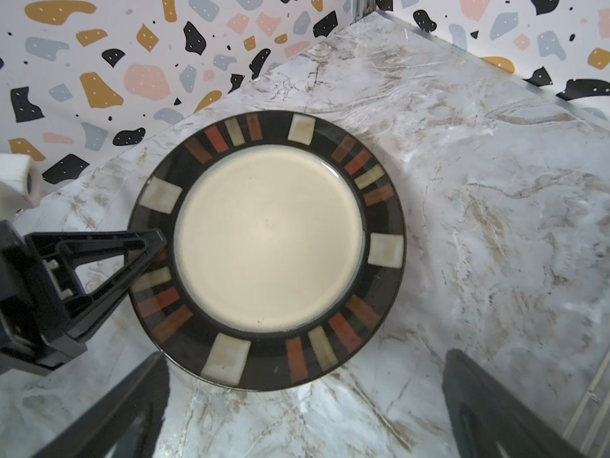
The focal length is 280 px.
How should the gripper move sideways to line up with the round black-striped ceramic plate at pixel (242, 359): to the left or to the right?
left
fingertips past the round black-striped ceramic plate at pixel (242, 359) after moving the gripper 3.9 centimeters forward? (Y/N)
N
